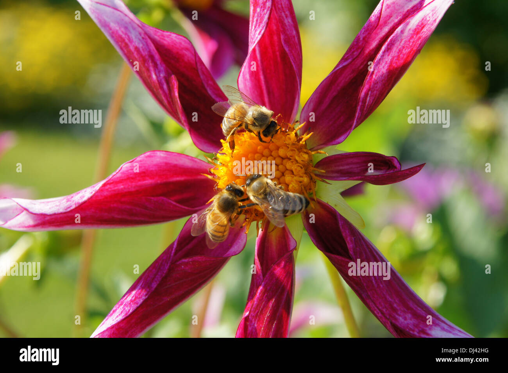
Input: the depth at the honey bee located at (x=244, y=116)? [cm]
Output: 15 cm
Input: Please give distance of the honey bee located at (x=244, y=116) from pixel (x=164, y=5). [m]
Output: 0.05 m
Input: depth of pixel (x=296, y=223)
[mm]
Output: 145 mm
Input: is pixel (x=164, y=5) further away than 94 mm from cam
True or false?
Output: True
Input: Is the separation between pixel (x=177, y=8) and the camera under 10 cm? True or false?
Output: False
